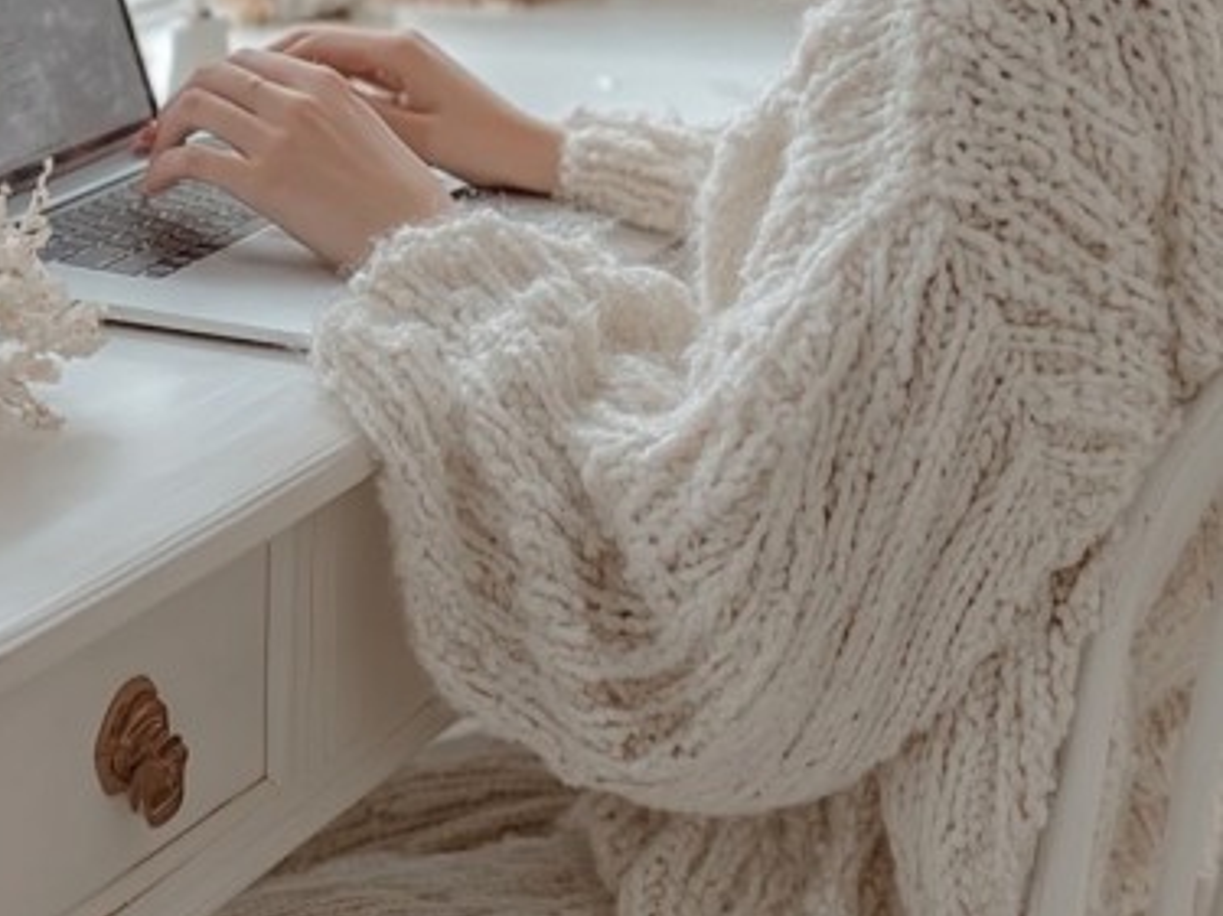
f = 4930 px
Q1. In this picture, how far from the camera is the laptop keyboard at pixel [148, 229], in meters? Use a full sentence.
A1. The laptop keyboard at pixel [148, 229] lies at roughly 2.867 meters from the camera.

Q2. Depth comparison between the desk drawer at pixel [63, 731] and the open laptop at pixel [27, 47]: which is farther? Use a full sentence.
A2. Depth comparison of the desk drawer at pixel [63, 731] and the open laptop at pixel [27, 47]: the farther is the open laptop.

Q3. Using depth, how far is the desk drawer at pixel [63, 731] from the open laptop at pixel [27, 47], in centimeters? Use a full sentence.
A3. The distance of the desk drawer at pixel [63, 731] from the open laptop at pixel [27, 47] is about 60.3 centimeters.

